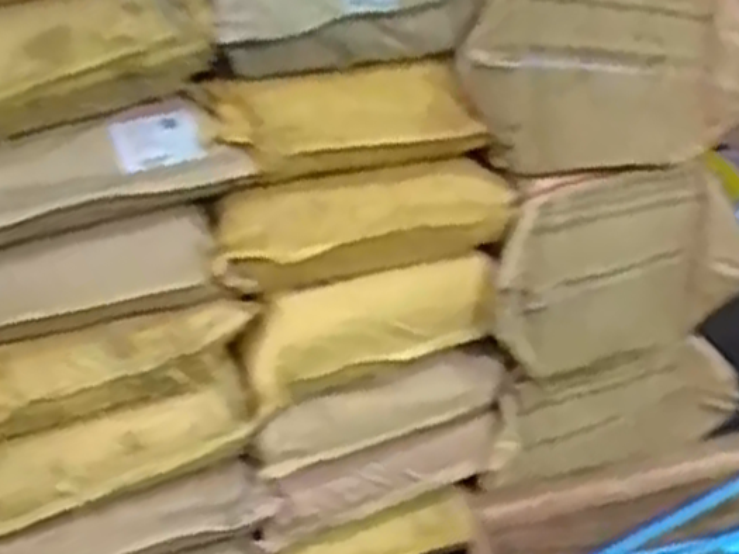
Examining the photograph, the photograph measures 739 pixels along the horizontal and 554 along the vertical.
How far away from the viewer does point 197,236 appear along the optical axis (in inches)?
52.40

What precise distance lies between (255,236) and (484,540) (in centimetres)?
97.0

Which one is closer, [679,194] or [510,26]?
[510,26]

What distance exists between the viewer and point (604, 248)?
58.68 inches

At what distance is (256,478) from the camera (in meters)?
1.433

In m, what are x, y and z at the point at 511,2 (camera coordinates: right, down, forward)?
(0.183, -0.355, 1.319)

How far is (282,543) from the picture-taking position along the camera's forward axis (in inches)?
58.40

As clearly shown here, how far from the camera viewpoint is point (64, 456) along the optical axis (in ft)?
4.439

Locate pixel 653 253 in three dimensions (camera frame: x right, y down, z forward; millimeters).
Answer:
(424, -35, 1525)

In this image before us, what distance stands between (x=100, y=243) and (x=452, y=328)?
0.521 meters

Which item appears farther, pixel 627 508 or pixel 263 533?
pixel 263 533

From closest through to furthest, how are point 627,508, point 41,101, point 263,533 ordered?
point 627,508, point 41,101, point 263,533

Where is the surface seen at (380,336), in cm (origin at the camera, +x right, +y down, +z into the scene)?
(1.6, 8.5, 144.6)

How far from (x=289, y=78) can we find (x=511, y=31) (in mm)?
309

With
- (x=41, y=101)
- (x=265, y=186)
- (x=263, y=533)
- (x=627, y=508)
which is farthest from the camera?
(x=263, y=533)

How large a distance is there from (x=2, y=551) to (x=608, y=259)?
3.063 feet

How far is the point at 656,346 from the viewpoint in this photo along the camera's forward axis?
1622mm

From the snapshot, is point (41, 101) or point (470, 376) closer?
point (41, 101)

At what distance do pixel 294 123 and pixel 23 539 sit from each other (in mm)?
652

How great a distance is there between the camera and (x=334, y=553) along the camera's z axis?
150.9 cm

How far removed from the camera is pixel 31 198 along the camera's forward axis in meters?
1.173

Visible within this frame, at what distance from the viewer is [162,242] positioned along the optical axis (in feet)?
4.278

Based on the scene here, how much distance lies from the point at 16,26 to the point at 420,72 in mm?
504
